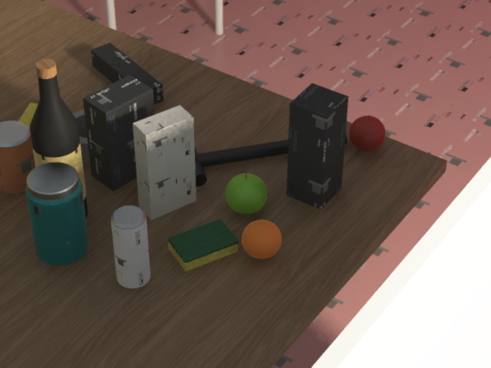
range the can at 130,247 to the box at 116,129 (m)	0.26
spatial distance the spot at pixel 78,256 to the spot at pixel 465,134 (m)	1.97
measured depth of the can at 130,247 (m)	1.65
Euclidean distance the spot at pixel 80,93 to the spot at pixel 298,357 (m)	0.97
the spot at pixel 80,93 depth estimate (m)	2.13
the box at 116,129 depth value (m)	1.83
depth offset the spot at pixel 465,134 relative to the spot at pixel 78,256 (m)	1.70
